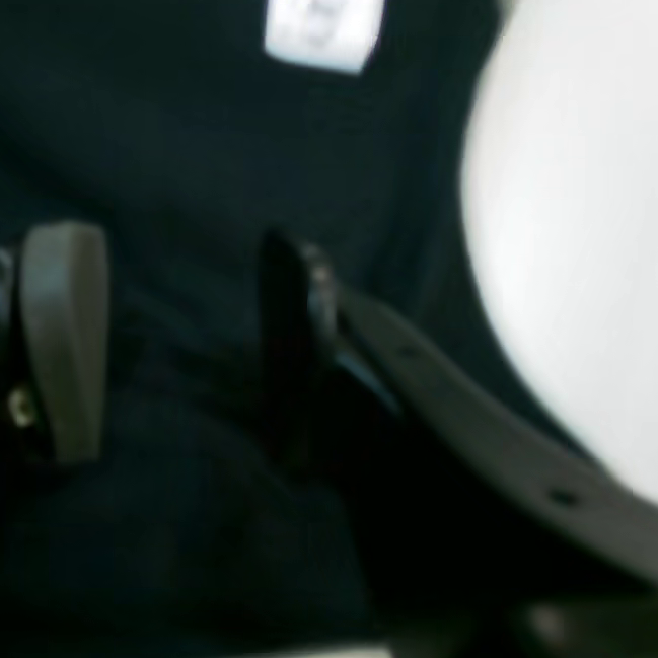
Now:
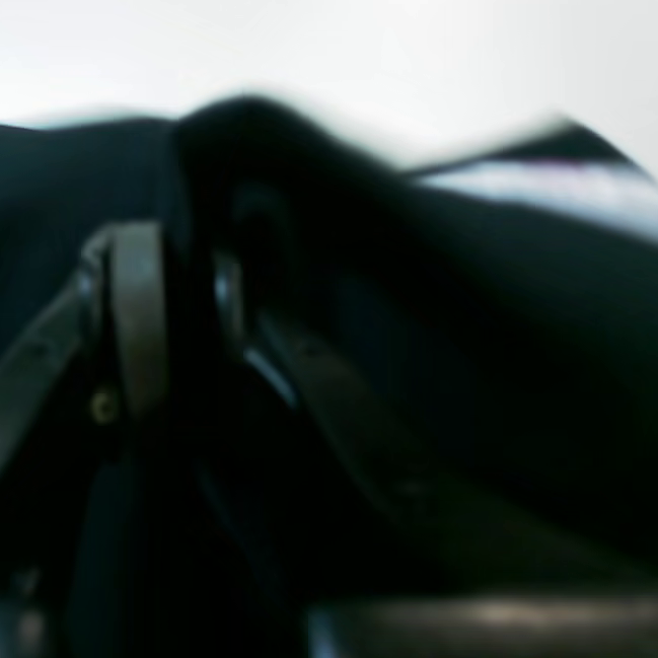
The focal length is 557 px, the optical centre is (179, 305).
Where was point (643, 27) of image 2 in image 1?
out of view
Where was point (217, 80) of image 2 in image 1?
out of view
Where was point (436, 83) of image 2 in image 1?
out of view
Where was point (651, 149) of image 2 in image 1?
out of view
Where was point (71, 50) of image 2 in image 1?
out of view
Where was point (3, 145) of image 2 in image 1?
out of view
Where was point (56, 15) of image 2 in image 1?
out of view
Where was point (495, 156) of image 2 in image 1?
out of view
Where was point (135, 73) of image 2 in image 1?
out of view
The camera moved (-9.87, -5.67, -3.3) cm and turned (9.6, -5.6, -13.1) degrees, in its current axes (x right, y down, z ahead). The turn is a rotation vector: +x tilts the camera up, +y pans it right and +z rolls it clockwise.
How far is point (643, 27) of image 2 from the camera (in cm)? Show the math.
Match in image 1: out of view, so can't triangulate
Estimated depth: about 24.7 cm
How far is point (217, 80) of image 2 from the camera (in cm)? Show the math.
Match in image 1: out of view, so can't triangulate
Estimated depth: about 23.7 cm
